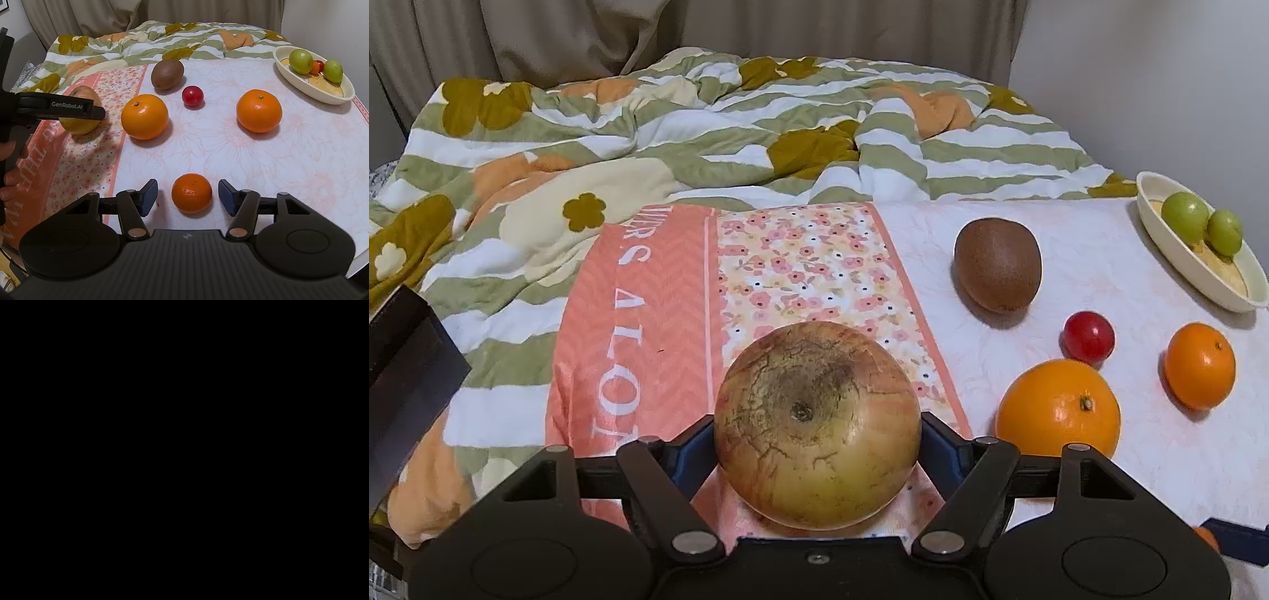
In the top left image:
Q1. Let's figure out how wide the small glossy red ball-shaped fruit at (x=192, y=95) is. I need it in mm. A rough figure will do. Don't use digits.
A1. Thirty millimetres.

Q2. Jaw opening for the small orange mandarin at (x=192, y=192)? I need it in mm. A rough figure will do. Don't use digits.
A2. Thirty-six millimetres.

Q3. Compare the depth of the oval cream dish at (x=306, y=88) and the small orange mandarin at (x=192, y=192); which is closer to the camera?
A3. The small orange mandarin.

